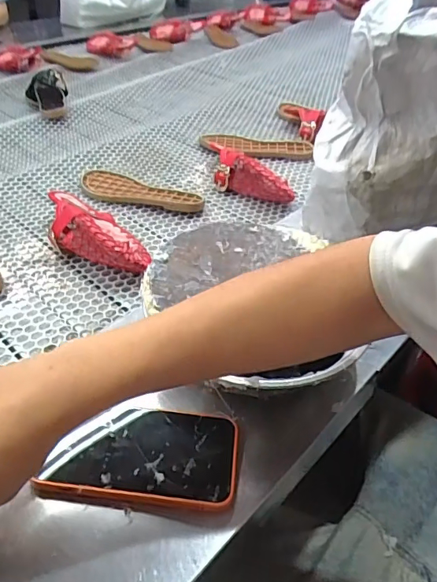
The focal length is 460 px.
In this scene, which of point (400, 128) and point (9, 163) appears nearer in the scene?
point (400, 128)

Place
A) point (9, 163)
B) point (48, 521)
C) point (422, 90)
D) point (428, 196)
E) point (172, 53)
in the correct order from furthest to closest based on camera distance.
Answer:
point (172, 53)
point (9, 163)
point (428, 196)
point (422, 90)
point (48, 521)

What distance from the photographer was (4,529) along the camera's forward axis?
0.344m

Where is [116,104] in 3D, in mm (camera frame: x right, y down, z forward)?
(-233, -424, 1039)

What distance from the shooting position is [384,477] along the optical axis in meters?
0.540

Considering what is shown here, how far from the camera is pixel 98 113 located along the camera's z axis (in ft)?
3.268

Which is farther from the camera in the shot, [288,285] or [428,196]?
[428,196]

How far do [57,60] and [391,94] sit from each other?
1001mm

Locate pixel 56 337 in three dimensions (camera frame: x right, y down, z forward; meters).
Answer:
(-0.183, 0.053, 0.520)

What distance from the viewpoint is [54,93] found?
97.9cm

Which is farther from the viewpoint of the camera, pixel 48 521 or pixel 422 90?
pixel 422 90

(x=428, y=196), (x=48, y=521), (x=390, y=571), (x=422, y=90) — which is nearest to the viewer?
(x=48, y=521)

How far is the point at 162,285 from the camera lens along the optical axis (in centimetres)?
45.8

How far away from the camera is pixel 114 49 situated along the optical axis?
49.79 inches

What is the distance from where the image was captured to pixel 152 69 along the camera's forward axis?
1.234m

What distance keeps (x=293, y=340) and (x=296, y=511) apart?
0.303m

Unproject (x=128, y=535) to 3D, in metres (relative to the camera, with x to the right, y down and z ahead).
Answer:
(-0.066, 0.178, 0.342)

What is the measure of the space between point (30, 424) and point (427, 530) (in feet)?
1.387

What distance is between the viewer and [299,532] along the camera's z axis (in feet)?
1.669

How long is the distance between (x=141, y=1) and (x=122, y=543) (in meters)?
1.528

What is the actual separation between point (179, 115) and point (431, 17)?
637mm

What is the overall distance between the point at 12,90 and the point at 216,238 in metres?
0.804

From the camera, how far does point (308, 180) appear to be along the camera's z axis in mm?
834
